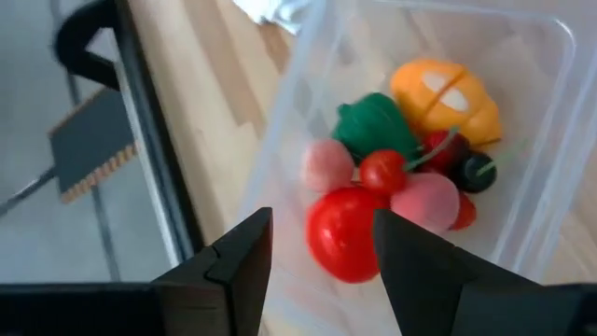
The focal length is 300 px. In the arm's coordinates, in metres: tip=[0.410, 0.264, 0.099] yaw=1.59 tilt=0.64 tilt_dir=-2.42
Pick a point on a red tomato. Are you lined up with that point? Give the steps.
Red tomato: at (340, 232)
Going straight down, the gripper lands at: (366, 218)
Gap right in the image ≈ -0.014 m
Gap up in the image ≈ -0.007 m
Image right, in the arm's axes = (cos(yaw), sin(yaw)) = (cos(1.59), sin(1.59)) = (-0.019, 1.000)
Image up, in the arm's axes = (-sin(yaw), cos(yaw)) = (-1.000, -0.019)
Move = gap right · image right + gap up · image up = -0.014 · (-0.019, 1.000) + (-0.007) · (-1.000, -0.019) = (0.007, -0.014) m
Target = tip + move = (0.410, 0.264) + (0.007, -0.014) = (0.417, 0.250) m
Distance to move = √(0.007² + (-0.014)²) = 0.016 m
Lined up (within 0.02 m)? 0.016 < 0.02, so yes
